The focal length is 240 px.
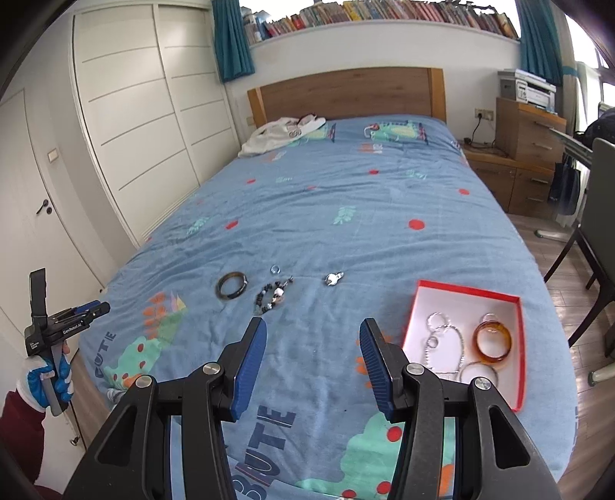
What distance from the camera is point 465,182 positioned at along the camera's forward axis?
733 millimetres

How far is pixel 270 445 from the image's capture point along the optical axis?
26.2cm

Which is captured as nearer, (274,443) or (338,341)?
(274,443)

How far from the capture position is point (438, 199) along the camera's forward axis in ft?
2.110

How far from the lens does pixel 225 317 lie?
1.482ft

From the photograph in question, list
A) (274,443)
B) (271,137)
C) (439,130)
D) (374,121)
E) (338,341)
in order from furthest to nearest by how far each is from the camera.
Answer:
1. (271,137)
2. (374,121)
3. (439,130)
4. (338,341)
5. (274,443)

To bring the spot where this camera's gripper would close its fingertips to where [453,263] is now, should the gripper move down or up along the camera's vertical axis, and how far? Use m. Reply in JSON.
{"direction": "up", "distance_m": 0.034}

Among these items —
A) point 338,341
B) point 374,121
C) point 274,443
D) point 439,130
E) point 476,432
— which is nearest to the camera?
point 476,432

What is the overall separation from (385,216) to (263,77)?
1804 millimetres

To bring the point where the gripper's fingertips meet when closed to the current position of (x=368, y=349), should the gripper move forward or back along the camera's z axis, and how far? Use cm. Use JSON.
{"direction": "back", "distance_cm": 3.2}

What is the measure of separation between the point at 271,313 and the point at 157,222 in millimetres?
1278

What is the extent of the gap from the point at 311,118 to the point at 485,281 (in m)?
1.452

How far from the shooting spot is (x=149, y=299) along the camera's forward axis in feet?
1.771

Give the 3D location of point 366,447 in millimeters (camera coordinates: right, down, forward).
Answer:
(70, 240, 234)

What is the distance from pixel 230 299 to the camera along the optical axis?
48.6cm

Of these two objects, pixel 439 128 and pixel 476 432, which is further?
pixel 439 128

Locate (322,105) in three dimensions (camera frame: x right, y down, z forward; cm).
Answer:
(7.4, -120.6, 154.4)

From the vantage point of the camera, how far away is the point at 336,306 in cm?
41.9

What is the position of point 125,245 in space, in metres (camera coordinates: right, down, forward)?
(-1.145, -0.101, 1.113)

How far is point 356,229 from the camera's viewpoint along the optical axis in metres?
0.589

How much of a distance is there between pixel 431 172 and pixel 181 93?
1724 millimetres

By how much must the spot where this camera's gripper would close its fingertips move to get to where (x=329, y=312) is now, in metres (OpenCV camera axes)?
(0.028, 0.052, 0.283)

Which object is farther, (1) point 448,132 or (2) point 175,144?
(2) point 175,144

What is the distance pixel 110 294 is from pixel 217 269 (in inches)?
20.18

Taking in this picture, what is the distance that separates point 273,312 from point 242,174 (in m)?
0.938

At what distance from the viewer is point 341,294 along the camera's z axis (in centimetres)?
44.0

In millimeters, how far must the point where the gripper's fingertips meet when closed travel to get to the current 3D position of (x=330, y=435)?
238
